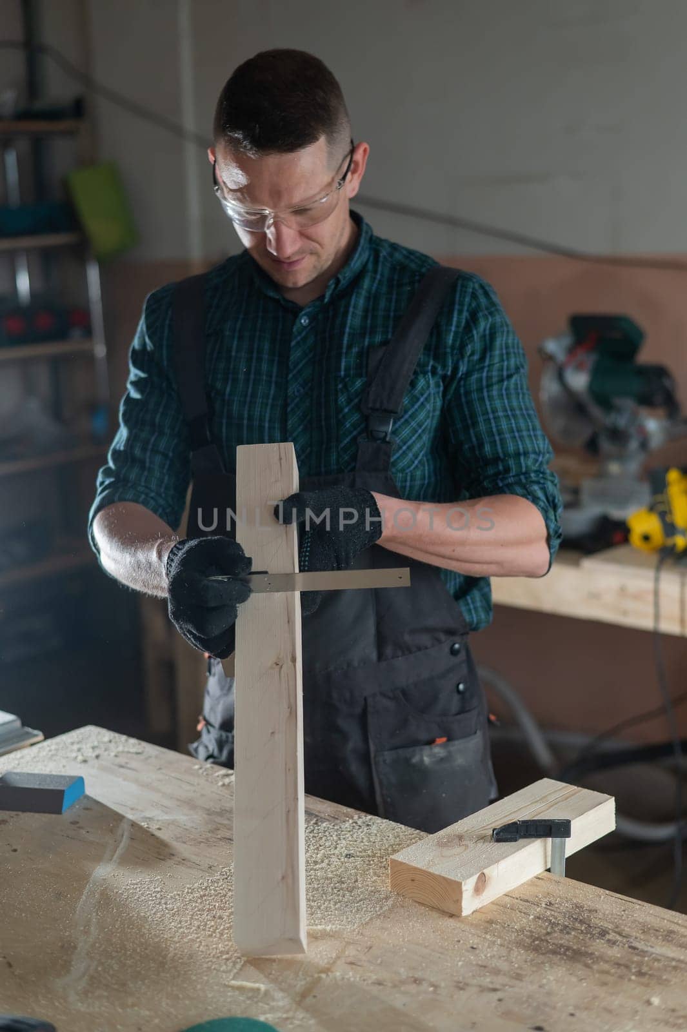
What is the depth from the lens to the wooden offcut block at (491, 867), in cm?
115.1
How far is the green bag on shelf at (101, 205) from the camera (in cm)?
394.1
